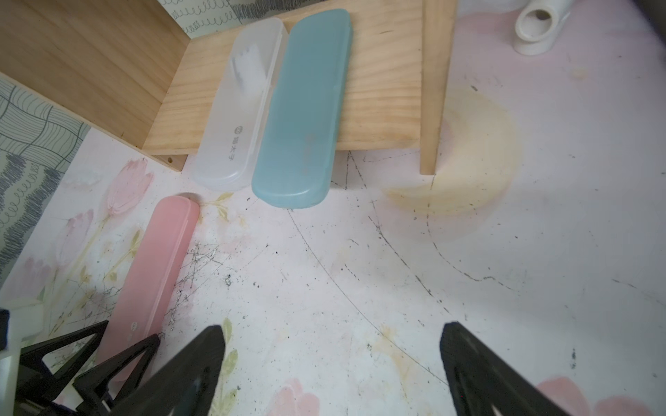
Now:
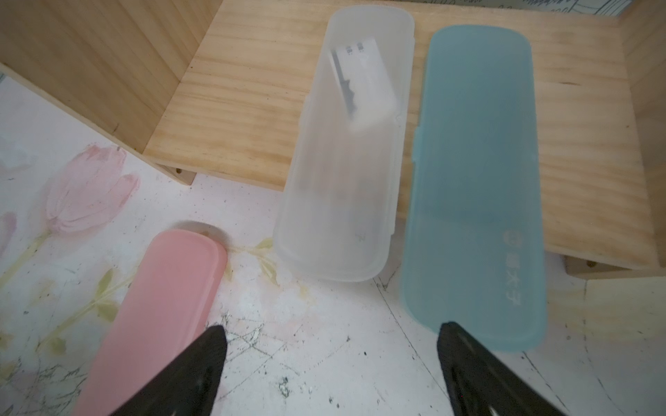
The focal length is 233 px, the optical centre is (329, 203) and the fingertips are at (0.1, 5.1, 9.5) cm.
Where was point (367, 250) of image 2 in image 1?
[235, 164]
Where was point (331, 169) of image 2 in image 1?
[224, 126]
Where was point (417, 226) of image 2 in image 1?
[264, 146]
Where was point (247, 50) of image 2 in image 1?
[197, 73]
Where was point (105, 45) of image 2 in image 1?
[110, 88]
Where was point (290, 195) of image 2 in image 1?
[202, 146]
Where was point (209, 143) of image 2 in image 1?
[174, 133]
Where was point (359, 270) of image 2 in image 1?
[230, 177]
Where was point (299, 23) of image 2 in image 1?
[226, 47]
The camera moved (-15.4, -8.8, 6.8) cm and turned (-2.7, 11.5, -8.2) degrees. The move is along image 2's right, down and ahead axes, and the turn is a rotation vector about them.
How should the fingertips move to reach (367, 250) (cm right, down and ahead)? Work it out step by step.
Match in image 1: (235, 164)
Lens distortion: small
Without the rotation = (235, 164) rotated by (2.7, -11.5, 8.2) degrees = (182, 129)
Disparity in x = 182 − 367 = -185 px
Pixels from centre = 182 − 329 = -147 px
Depth = (focal length × move right − pixels from centre × move ahead) ÷ disparity = (233 × (-15.4) − (-147) × 6.8) ÷ (-185) = (-3588.2 − (-999.6)) ÷ (-185) = -2588.6 ÷ (-185) = 14.0 cm
Right of the camera ≈ 2.3 cm
Down from the camera ≈ 2.6 cm
Offset = (right, down, depth) − fingertips = (2.3, 2.6, 14.0) − (0.1, 5.1, 9.5) = (2.2, -2.5, 4.5) cm
Between the fingers? no
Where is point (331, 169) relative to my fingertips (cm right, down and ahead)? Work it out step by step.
Match in image 1: (224, 126)
Lens distortion: small
Without the rotation = (224, 126) rotated by (2.7, -11.5, 8.2) degrees = (174, 84)
Disparity in x = 174 − 331 = -157 px
Pixels from centre = 174 − 329 = -155 px
Depth = (focal length × move right − pixels from centre × move ahead) ÷ disparity = (233 × (-15.4) − (-155) × 6.8) ÷ (-157) = (-3588.2 − (-1054)) ÷ (-157) = -2534.2 ÷ (-157) = 16.1 cm
Right of the camera ≈ 0.1 cm
Down from the camera ≈ -2.2 cm
Offset = (right, down, depth) − fingertips = (0.1, -2.2, 16.1) − (0.1, 5.1, 9.5) = (0.0, -7.3, 6.6) cm
Between the fingers? no
